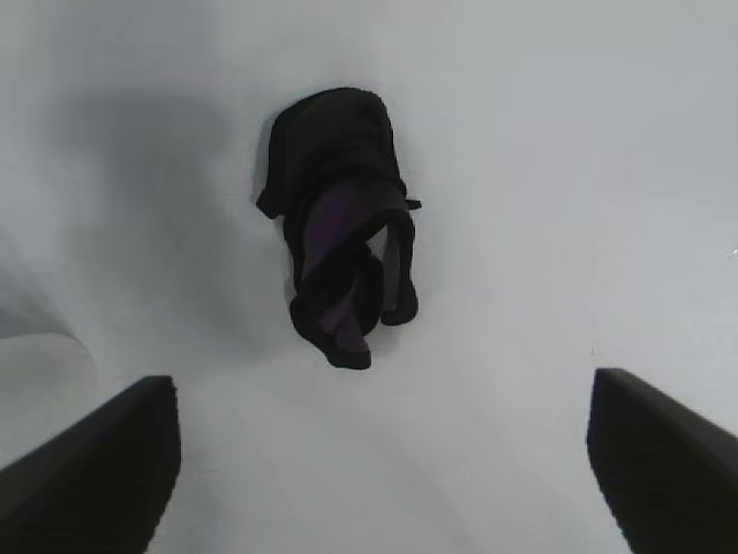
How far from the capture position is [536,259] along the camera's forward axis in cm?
29.2

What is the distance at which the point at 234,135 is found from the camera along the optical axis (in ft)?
1.101

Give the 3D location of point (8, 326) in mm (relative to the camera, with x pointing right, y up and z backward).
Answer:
(-222, -38, -365)

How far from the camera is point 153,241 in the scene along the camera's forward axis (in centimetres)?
34.8

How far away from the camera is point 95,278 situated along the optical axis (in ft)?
1.172

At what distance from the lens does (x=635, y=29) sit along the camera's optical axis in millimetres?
282

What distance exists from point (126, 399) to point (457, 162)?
22.9 centimetres

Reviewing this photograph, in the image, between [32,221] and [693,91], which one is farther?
[32,221]

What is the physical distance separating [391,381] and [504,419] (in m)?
0.060

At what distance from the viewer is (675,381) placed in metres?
0.275

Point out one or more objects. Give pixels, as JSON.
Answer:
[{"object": "rag", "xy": [343, 224]}]

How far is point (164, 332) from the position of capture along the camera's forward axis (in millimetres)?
345

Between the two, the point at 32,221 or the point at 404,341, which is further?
the point at 32,221

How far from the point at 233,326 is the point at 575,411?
0.186 meters

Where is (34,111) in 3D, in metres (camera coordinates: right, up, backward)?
(-0.209, 0.094, -0.368)

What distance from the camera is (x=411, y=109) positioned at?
310 mm

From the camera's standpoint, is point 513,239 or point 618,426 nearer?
point 618,426

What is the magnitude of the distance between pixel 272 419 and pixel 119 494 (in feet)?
0.772
